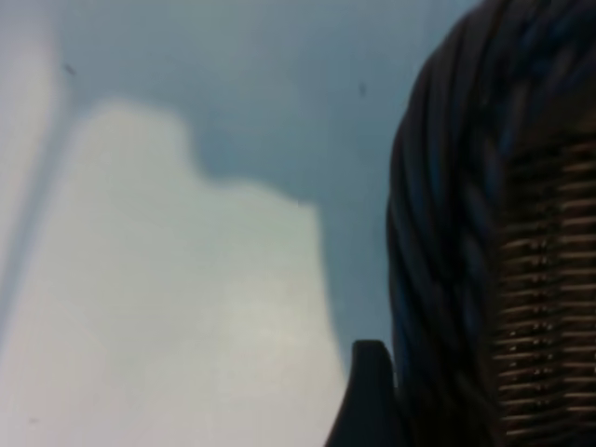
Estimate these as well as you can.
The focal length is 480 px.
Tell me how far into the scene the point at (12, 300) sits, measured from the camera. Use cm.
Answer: Roughly 17 centimetres
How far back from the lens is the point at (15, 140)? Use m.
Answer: Roughly 0.15 metres
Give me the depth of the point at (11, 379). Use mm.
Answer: Roughly 179 millimetres
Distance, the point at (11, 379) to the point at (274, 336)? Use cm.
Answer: Roughly 10 centimetres
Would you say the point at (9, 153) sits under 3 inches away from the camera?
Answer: No
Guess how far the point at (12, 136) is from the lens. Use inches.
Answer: Roughly 6 inches
